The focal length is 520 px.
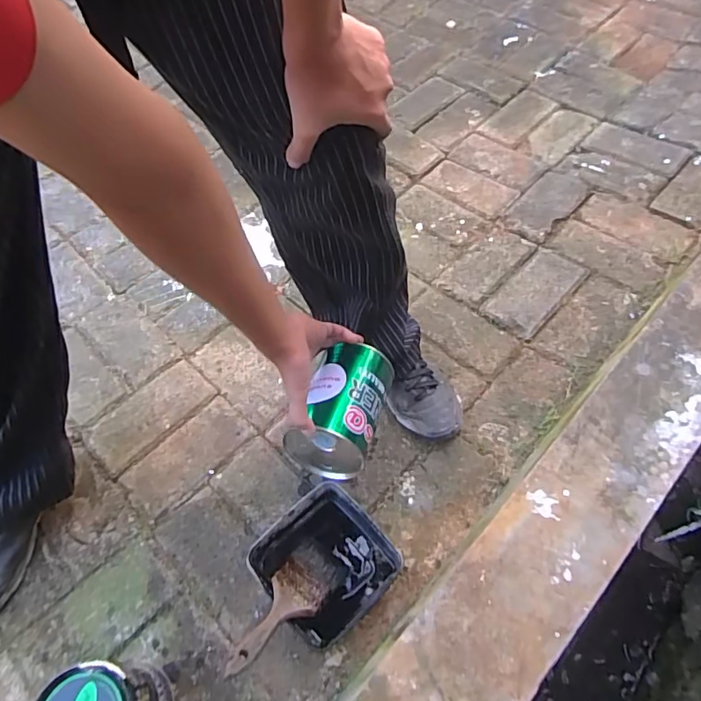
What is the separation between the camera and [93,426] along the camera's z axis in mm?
864

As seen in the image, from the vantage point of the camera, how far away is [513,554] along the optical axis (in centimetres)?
57.2

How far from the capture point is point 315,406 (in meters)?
0.621

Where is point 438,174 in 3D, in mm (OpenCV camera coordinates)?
(199, -400, 1186)

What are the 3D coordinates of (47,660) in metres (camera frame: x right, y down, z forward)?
(-0.390, 0.400, 0.672)

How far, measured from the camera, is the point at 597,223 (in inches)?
41.04

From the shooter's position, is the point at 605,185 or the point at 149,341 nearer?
the point at 149,341

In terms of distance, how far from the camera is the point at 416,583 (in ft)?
2.333

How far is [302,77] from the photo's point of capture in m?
0.416

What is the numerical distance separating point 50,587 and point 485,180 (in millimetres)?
1098

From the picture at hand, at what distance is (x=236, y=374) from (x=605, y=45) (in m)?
1.317

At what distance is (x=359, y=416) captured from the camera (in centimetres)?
59.4

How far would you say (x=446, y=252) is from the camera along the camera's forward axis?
41.35 inches

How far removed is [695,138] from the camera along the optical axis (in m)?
1.139

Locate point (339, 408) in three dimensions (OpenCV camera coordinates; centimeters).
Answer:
(-1.3, 6.7, 60.6)

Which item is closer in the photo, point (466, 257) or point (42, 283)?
point (42, 283)

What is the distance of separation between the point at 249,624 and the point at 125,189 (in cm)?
59.5

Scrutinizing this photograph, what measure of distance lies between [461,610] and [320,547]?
233mm

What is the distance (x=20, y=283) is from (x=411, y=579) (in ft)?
1.967

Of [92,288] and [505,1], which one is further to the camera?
[505,1]

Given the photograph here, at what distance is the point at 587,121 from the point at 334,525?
1094 millimetres

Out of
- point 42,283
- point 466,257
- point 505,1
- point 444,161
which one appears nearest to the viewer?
point 42,283

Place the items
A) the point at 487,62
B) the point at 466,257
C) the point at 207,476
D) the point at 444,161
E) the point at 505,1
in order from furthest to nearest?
the point at 505,1
the point at 487,62
the point at 444,161
the point at 466,257
the point at 207,476
